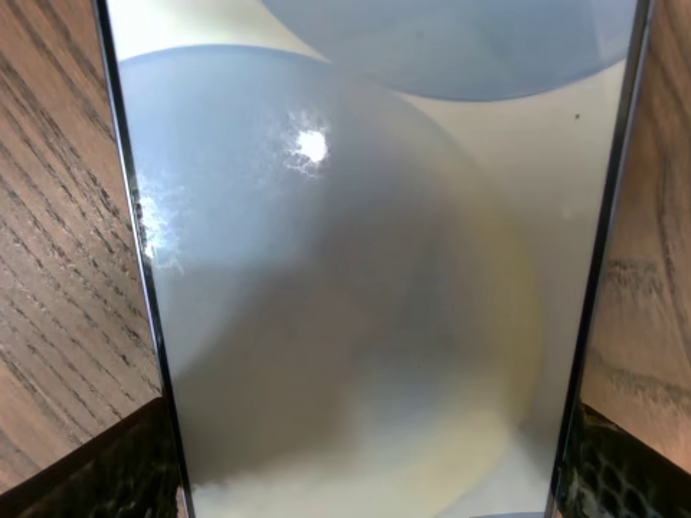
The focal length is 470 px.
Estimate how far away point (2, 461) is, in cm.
10.4
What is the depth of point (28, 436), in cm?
10.1
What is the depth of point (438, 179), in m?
0.07
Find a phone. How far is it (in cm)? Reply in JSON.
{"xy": [372, 144], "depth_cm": 6.9}
